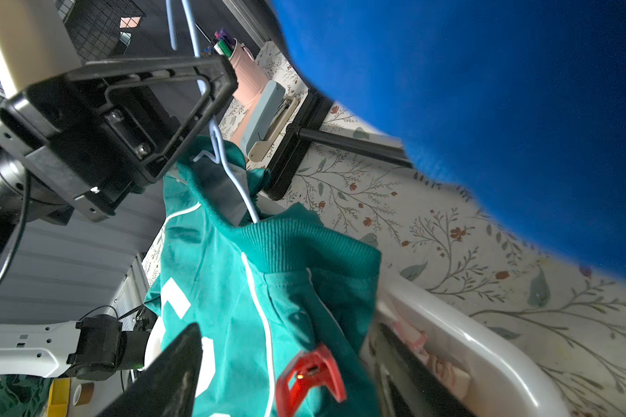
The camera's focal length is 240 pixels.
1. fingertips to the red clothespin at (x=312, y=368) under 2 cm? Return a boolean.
false
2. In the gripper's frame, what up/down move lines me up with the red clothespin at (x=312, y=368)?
down: 3.5 cm
